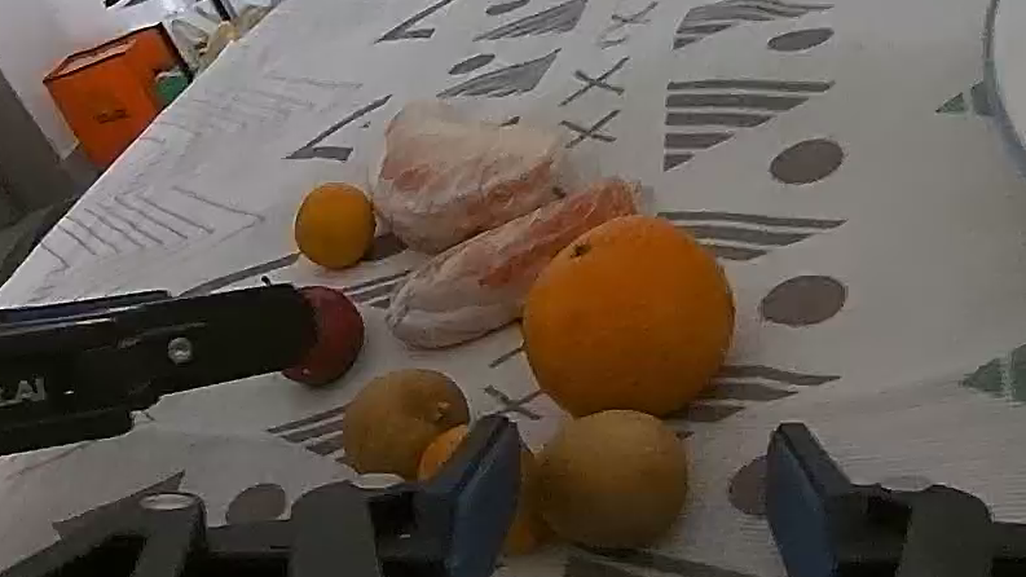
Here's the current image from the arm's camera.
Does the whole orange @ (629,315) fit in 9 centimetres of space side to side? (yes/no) Yes
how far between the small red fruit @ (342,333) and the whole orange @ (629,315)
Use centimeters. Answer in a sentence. A straight line from the small red fruit @ (342,333) to the whole orange @ (629,315) would be 9.0 centimetres long.
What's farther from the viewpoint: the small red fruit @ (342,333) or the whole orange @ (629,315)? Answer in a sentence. Checking the small red fruit @ (342,333) against the whole orange @ (629,315), the farther from the camera turns out to be the small red fruit.
